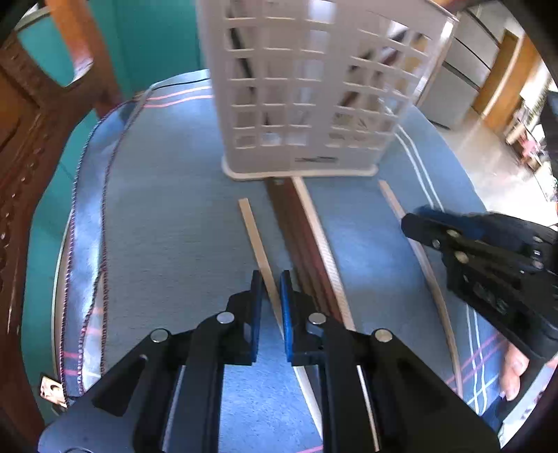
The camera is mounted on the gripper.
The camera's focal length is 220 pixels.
1. I want to know how far the surface at 168,238 is from the camera. I need it in centimeters. Answer in JSON.
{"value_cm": 12.1}
2. I want to know how far the surface at 223,51 is from the camera. I need it in centimeters. Answer in JSON.
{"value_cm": 6.9}
3. I want to know how far the surface at 144,221 is from the camera. I need it in centimeters. Answer in JSON.
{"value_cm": 12.4}
4. I want to know how far the surface at 261,401 is from the camera. I need it in centimeters. Answer in JSON.
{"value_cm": 8.4}
5. I want to know how far the surface at 213,342 is from the camera. I need it in centimeters. Answer in JSON.
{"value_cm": 6.2}
6. I want to know how far the surface at 363,278 is from the camera. I need it in centimeters. Answer in JSON.
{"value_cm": 11.8}
7. Give me the depth of the surface at 339,162. I need it in centimeters. Answer in JSON.
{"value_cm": 14.4}
8. How far is the surface at 213,342 to the surface at 223,51, in centimeters? Answer in JSON.
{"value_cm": 11.5}
